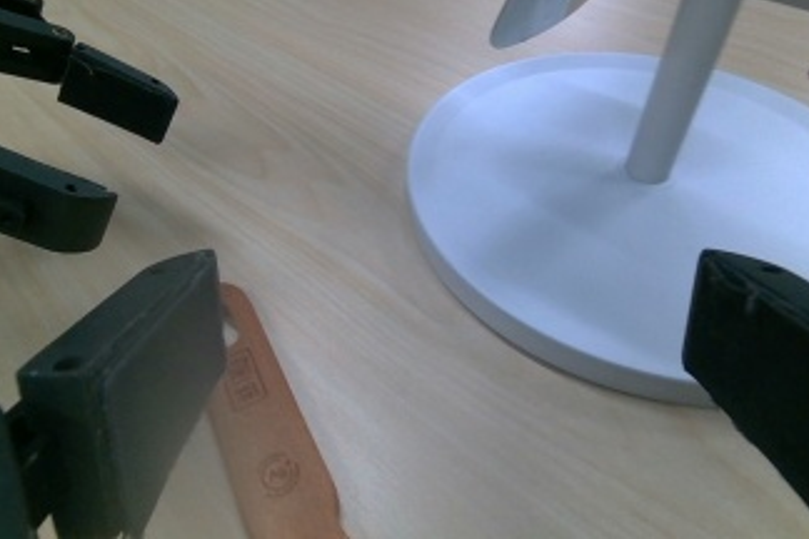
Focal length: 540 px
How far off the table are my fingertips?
approx. 7.3 cm
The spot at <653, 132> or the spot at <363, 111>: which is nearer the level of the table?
the spot at <363, 111>
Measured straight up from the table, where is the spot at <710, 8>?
approx. 8.4 cm
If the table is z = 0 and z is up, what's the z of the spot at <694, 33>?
approx. 7.5 cm
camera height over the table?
approx. 15.9 cm
